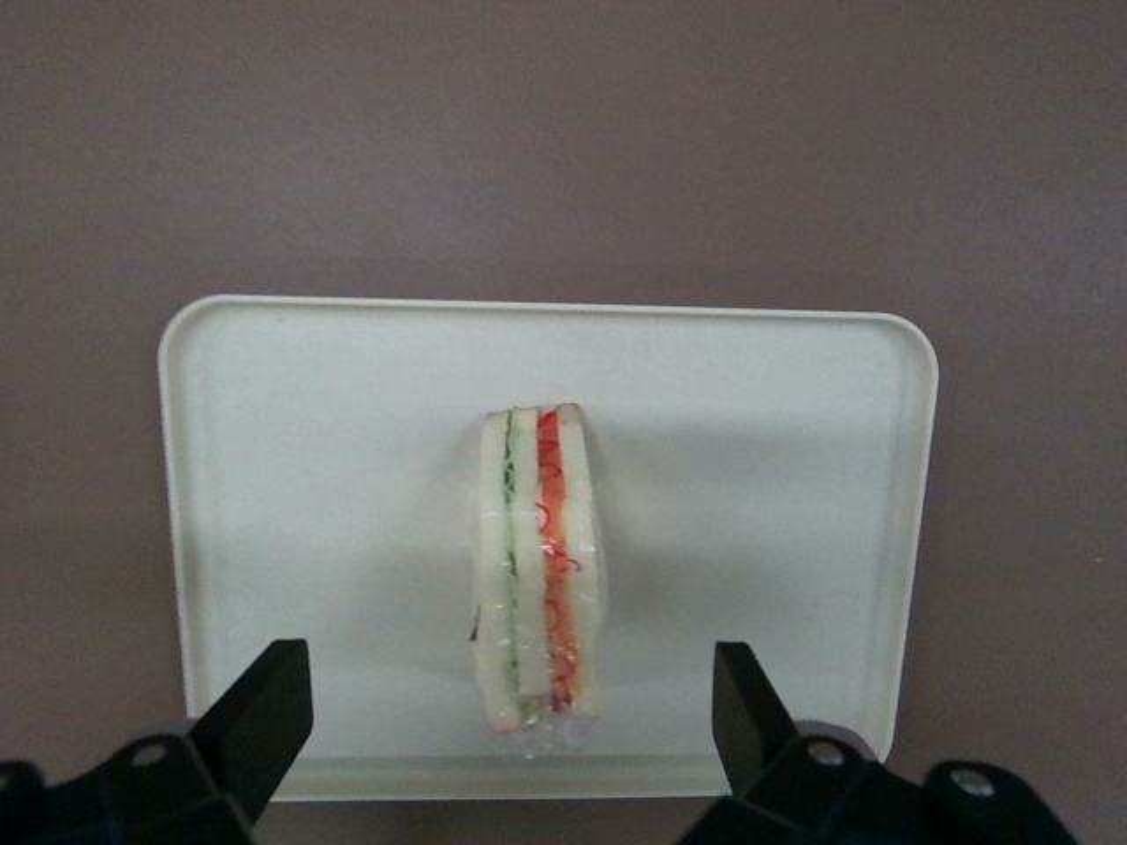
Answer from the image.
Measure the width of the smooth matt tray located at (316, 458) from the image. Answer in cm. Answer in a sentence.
The real-world width of the smooth matt tray located at (316, 458) is close to 26.9 centimetres.
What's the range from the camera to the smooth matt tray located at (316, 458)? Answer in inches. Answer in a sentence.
From the viewpoint of this photo, the smooth matt tray located at (316, 458) is 13.4 inches away.
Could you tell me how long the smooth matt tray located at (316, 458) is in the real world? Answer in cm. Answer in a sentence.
From one end to the other, the smooth matt tray located at (316, 458) is roughly 38.7 centimetres.
